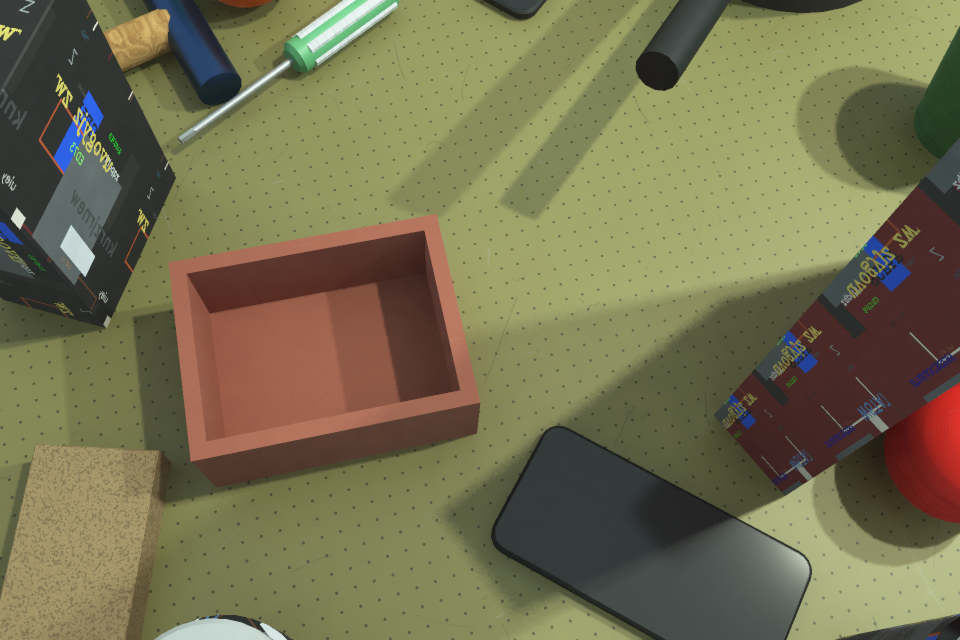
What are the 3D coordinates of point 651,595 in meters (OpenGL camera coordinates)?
(0.083, -0.133, -0.467)

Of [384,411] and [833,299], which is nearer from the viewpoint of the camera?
[833,299]

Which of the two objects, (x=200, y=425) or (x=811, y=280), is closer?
(x=200, y=425)

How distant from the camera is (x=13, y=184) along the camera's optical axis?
399mm

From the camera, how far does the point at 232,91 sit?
1.873 ft

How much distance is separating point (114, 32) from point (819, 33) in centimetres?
43.1

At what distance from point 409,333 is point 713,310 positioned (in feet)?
0.55

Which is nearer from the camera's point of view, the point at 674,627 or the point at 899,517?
the point at 674,627

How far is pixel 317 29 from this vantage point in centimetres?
57.2

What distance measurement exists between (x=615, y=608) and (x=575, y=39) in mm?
343

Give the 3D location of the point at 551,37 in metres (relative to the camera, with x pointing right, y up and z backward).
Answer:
(0.045, 0.176, -0.602)

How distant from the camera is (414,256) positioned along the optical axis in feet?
1.68

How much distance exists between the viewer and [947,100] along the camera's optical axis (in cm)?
53.9

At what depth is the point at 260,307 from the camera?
523 mm

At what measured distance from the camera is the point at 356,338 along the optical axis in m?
0.52

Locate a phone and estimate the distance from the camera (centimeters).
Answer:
(647, 547), 47.5 centimeters

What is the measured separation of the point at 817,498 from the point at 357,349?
25.2 centimetres

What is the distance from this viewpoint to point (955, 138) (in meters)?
0.55
